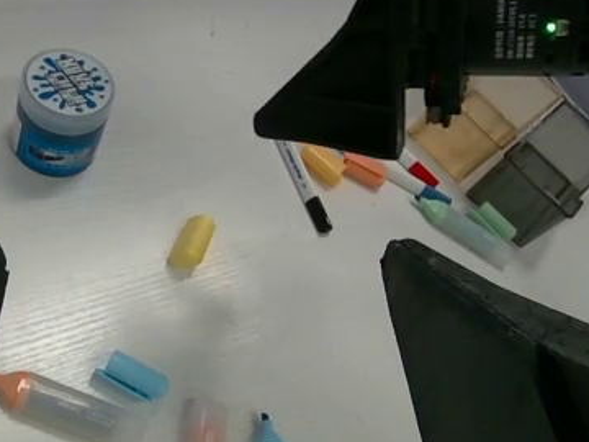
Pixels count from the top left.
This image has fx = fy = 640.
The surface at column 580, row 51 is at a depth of 29 centimetres.
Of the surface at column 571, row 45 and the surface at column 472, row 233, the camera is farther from the surface at column 472, row 233.
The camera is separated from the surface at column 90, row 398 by 37 centimetres.
